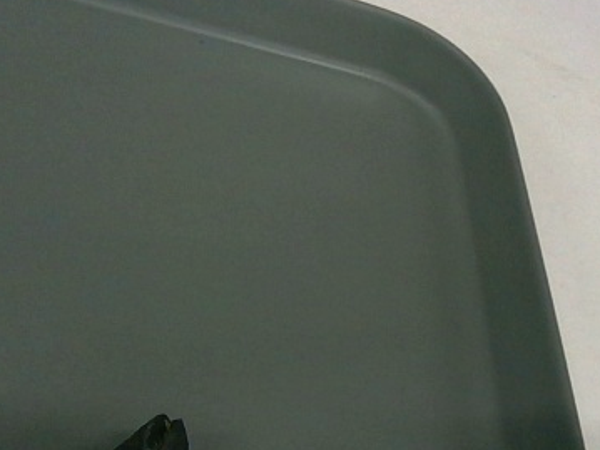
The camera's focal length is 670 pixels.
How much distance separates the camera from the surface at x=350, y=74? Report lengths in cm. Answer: Roughly 19.9 centimeters.
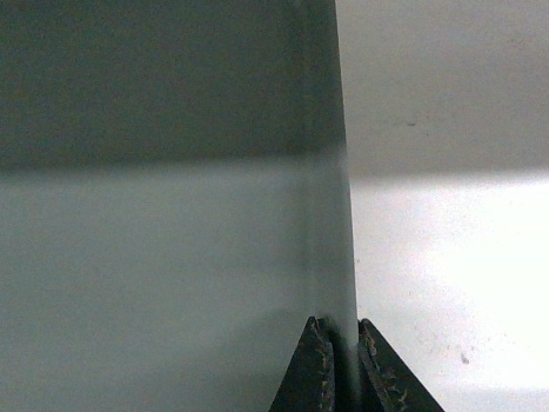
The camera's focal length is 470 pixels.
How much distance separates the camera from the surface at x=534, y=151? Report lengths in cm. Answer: Roughly 24.6 centimeters.
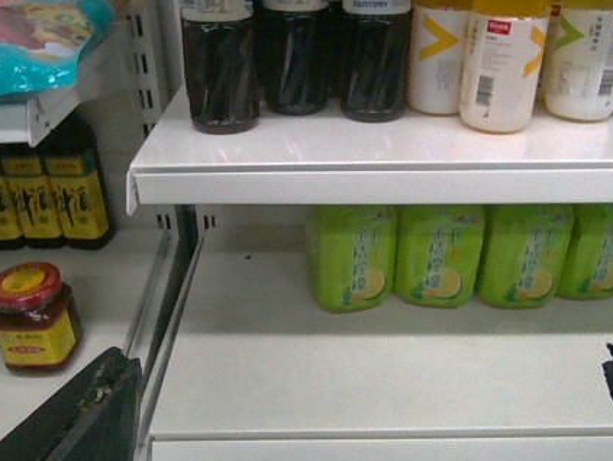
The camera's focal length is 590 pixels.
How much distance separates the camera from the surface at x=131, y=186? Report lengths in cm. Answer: Roughly 48.7 centimeters.
